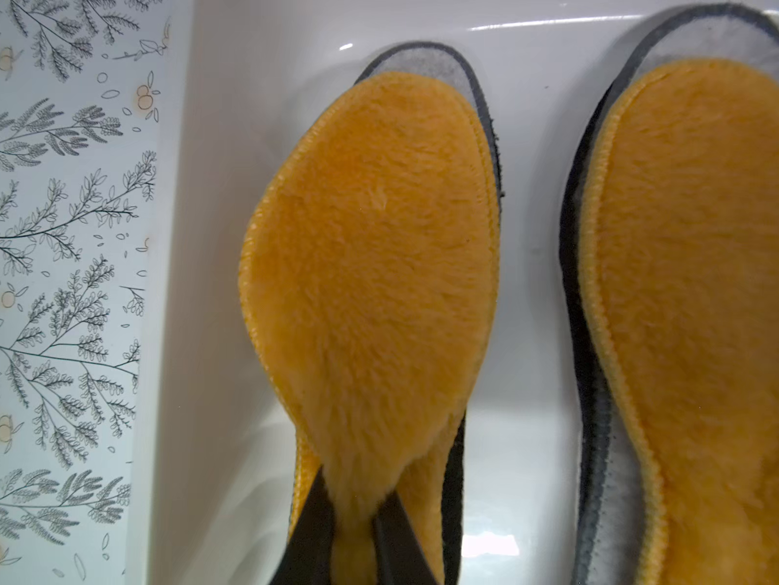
### Tell me the sideways offset of the fuzzy insole near x=695, y=250 relative to the end effector.
right 11.1 cm

### Going by the picture from the wrist, should the gripper shift up or shift down to point at the fuzzy insole near x=695, y=250?
up

### What is the forward (approach-axis) distance from the jaw tips to the fuzzy insole near x=695, y=250?
3.8 cm

